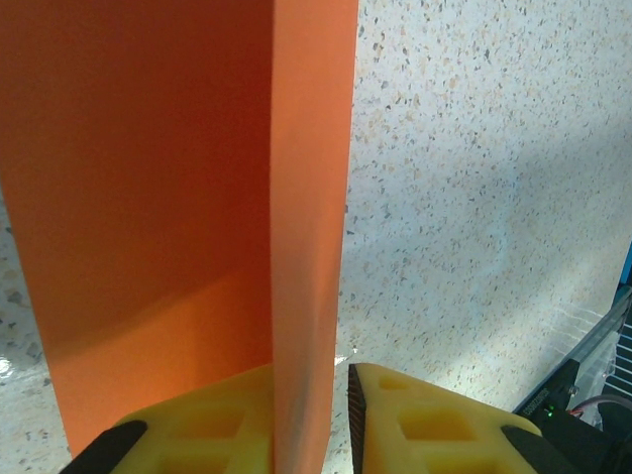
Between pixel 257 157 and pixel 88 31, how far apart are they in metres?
0.043

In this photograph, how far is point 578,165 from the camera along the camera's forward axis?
0.286 metres

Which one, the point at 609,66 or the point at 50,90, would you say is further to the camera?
the point at 609,66

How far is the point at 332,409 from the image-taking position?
17.6 cm

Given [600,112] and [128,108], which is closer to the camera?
[128,108]

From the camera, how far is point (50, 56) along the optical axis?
7.7cm

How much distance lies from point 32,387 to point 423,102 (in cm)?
15.5

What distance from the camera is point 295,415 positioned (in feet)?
0.254

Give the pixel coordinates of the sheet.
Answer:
[147, 197]

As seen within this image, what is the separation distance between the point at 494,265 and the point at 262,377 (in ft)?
0.662

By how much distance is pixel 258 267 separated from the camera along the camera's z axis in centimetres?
10.8

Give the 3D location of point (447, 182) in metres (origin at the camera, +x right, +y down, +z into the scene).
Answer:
(0.061, -0.026, 0.182)

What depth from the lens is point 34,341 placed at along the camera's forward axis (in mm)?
92

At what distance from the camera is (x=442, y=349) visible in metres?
0.228

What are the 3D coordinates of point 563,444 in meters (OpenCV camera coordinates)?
(0.222, 0.186, 0.348)

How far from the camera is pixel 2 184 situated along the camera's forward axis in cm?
8.0

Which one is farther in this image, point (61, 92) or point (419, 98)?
point (419, 98)

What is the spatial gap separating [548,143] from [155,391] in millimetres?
252
